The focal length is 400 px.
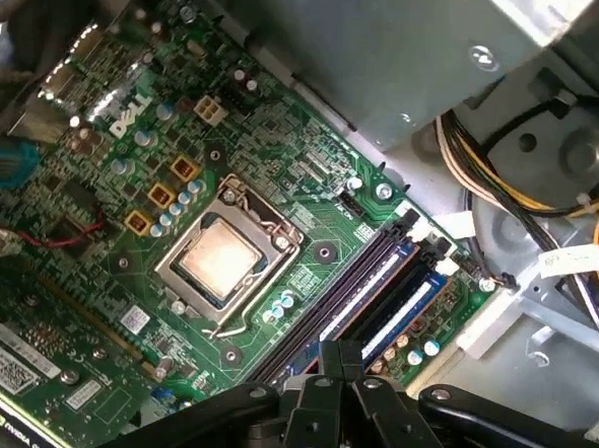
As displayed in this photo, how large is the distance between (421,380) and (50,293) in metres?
0.203

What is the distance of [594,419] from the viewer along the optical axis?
0.226 metres

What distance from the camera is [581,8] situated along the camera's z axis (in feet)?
0.198

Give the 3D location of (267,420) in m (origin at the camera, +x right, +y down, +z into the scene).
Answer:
(-0.008, 0.051, 0.103)

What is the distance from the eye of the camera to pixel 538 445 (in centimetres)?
8.2

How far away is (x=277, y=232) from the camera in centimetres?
20.7

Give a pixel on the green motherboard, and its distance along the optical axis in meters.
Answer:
[112, 188], 0.211 meters

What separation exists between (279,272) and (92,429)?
4.06 inches

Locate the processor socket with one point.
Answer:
(220, 258)

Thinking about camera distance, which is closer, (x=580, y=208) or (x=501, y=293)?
(x=580, y=208)

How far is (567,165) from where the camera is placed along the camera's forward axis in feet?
0.691

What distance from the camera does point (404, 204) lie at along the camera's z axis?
20.6 centimetres

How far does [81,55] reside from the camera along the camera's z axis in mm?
205

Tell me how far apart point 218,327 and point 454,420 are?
0.137 metres

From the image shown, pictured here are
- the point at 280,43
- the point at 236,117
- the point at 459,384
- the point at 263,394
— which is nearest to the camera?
the point at 263,394

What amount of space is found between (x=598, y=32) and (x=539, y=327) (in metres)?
0.153

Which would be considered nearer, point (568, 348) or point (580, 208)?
point (580, 208)

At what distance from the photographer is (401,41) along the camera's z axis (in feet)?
0.310

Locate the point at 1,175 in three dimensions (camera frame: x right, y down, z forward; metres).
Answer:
(-0.146, -0.024, 0.198)
